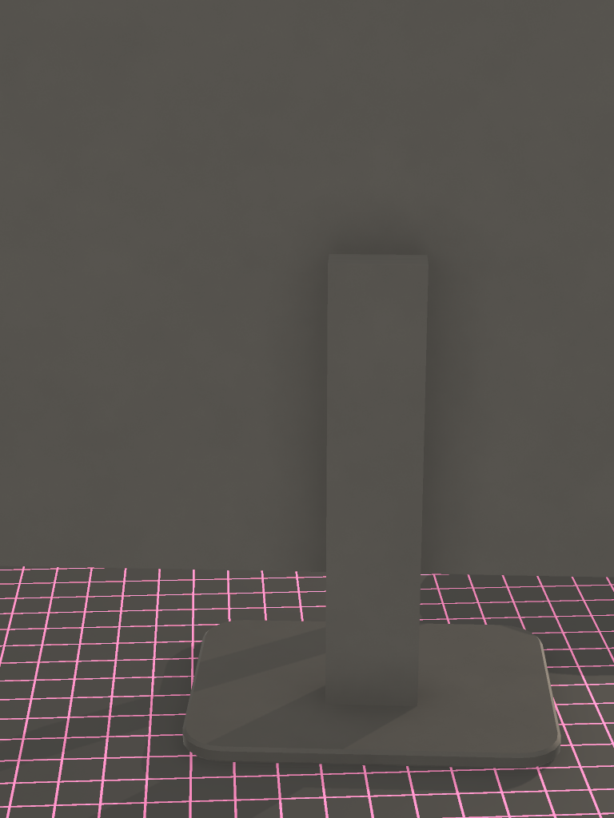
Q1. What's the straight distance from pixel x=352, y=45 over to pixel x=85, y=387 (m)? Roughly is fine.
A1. 0.25 m.

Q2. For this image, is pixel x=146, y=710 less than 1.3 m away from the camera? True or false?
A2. True.

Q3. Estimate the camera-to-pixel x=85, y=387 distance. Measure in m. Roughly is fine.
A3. 0.99 m.

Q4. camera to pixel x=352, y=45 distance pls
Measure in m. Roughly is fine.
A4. 0.92 m.

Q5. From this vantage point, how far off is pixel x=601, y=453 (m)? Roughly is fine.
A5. 0.99 m.

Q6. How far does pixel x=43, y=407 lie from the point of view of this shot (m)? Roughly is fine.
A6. 0.99 m.

